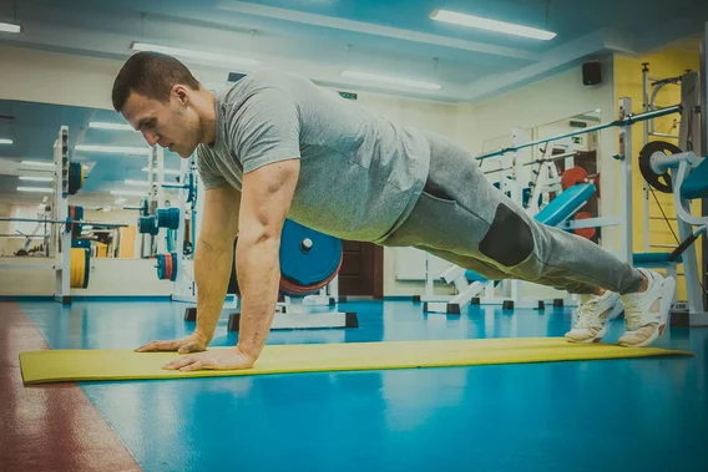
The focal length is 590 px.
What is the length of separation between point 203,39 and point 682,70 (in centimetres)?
599

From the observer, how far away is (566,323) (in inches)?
150

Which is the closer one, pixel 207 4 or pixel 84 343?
pixel 84 343

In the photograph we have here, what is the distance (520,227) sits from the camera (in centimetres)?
172

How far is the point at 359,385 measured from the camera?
1367 millimetres

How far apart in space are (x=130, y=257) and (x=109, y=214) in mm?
589

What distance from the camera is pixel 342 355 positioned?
1.86 m

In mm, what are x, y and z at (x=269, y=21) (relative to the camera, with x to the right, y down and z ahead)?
(-936, -2384, 6635)

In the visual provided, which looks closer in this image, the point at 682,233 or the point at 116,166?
the point at 682,233

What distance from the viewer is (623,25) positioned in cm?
686

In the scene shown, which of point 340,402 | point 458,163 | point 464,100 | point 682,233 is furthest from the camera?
point 464,100

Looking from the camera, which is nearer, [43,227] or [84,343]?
[84,343]

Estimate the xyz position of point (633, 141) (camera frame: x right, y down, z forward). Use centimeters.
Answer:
(334, -113, 712)

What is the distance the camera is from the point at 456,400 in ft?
3.94

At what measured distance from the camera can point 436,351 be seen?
1975 millimetres

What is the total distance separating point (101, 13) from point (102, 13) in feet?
0.04

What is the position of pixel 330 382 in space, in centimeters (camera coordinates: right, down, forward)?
(-5, 35, 139)

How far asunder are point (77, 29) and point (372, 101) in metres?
3.84

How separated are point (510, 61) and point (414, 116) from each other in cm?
159

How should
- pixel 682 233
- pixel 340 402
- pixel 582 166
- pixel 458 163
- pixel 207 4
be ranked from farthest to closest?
1. pixel 582 166
2. pixel 207 4
3. pixel 682 233
4. pixel 458 163
5. pixel 340 402

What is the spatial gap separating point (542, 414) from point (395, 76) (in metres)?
7.54

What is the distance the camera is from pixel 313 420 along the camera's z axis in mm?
1017

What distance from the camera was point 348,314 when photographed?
10.9 ft
